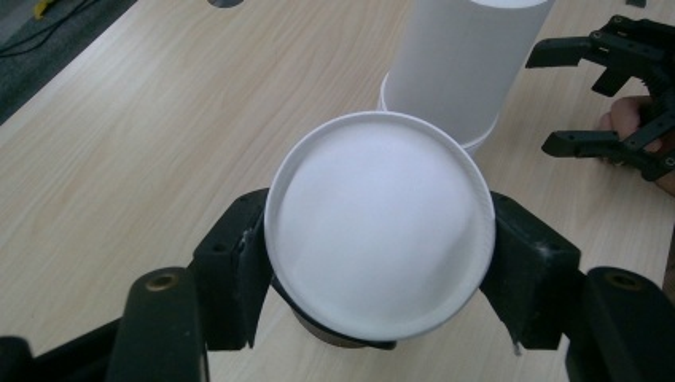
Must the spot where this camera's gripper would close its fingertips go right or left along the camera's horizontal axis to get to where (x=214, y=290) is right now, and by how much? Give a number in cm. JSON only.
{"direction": "left", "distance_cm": 3.6}

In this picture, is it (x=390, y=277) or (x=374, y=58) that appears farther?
(x=374, y=58)

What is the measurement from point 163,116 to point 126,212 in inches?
3.98

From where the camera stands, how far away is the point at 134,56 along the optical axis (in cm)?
37.1

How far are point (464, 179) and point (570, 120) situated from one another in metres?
0.331

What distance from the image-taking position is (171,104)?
348 millimetres

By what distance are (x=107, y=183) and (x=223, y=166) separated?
0.354 ft

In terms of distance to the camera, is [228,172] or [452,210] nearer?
[452,210]

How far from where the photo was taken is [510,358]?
0.852 ft

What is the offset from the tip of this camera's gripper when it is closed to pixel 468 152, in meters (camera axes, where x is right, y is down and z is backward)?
(0.071, -0.031, -0.100)

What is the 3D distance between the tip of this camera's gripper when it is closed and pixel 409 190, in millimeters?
31

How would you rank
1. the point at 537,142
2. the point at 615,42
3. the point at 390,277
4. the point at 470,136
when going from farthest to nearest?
the point at 537,142, the point at 615,42, the point at 470,136, the point at 390,277

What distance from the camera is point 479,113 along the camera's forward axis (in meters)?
0.181

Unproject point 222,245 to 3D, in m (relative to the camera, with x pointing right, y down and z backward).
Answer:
(-0.024, 0.012, -0.072)

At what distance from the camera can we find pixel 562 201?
308 mm

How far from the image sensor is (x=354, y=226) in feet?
0.271

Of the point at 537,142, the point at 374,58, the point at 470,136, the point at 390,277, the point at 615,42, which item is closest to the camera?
the point at 390,277

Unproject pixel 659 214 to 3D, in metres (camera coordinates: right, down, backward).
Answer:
(0.287, 0.021, -0.303)

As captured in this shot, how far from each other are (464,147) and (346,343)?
164 millimetres

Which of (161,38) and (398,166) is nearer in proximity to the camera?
(398,166)

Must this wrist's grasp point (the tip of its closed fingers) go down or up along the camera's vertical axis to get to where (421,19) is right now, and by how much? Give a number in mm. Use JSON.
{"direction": "up", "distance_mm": 83}

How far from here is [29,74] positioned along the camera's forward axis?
4.016ft

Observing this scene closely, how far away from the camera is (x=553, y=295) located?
69 millimetres

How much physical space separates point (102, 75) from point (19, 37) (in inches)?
54.82

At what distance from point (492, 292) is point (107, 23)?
5.502ft

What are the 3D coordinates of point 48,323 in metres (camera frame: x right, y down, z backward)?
(-0.229, 0.106, -0.272)

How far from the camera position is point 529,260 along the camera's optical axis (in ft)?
0.235
